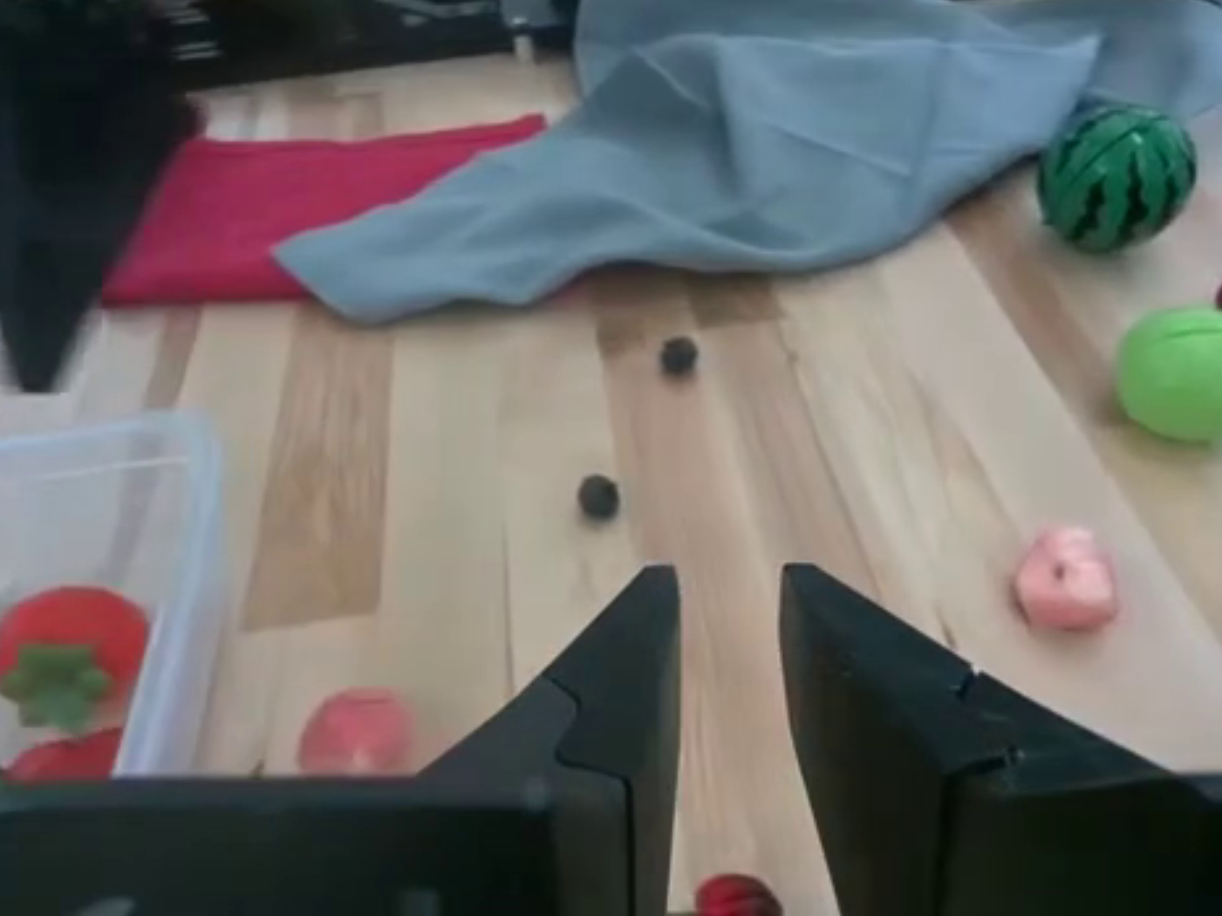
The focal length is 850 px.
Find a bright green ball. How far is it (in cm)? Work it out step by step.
Position in the image: (1194, 372)
Endpoints: (1193, 307), (1193, 443)
Span in pixels = 443 - 307 = 136 px
Actual span ≈ 4.9 cm
Depth = focal length · actual span / span in pixels = 850 · 4.9 / 136 = 30.6 cm
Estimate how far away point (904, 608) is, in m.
0.276
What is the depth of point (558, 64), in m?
0.530
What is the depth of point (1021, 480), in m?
0.308
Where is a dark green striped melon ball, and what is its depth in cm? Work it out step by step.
Position in the image: (1118, 174)
Endpoints: (1060, 131), (1168, 222)
Span in pixels = √((1168 - 1060)² + (222 - 131)²) = 141 px
Actual span ≈ 6.0 cm
Depth = focal length · actual span / span in pixels = 850 · 6.0 / 141 = 36.2 cm
